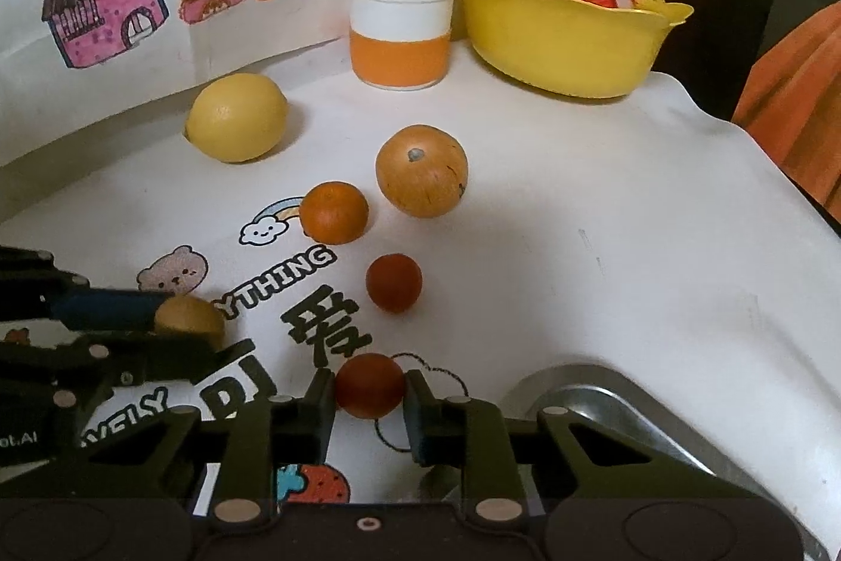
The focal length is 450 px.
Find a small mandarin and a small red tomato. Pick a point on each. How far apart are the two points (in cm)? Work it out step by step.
Small mandarin: pixel (334, 213), depth: about 20.8 cm
Small red tomato: pixel (369, 386), depth: about 13.6 cm
Difference in the image plane: about 6.5 cm
Depth difference = 20.8 - 13.6 = 7.2 cm
Straight-line distance = sqrt(difference in the image plane^2 + depth difference^2) = sqrt(6.5^2 + 7.2^2) = 9.7 cm
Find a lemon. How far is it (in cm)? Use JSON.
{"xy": [237, 119], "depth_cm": 23.5}
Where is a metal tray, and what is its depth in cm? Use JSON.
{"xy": [603, 401], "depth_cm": 15.2}
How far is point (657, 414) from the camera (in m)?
0.143
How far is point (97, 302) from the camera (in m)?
0.156
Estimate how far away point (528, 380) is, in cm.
16.2
